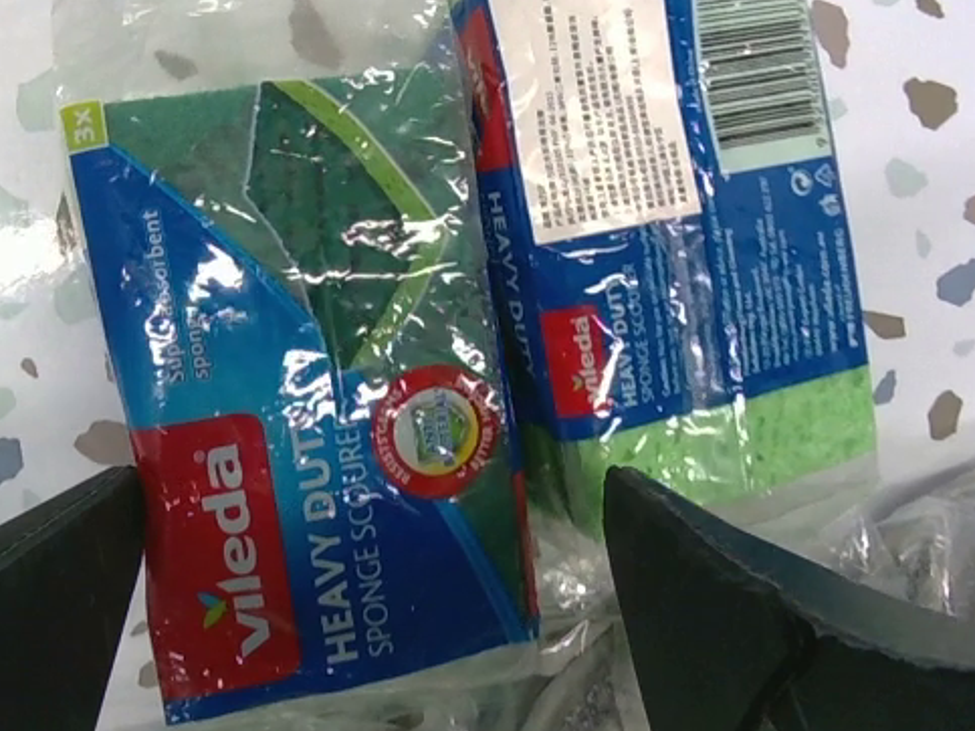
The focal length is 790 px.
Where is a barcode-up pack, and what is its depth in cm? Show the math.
Location: (661, 196)
Edges: (490, 249), (840, 191)
Size in pixels = √((840 − 490)² + (249 − 191)²) = 355 px
True size ≈ 7.4 cm
Depth = focal length × true size ÷ size in pixels = 790 × 7.4 ÷ 355 = 16.5 cm
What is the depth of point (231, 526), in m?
0.143
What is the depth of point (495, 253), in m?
0.156
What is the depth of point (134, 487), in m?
0.141
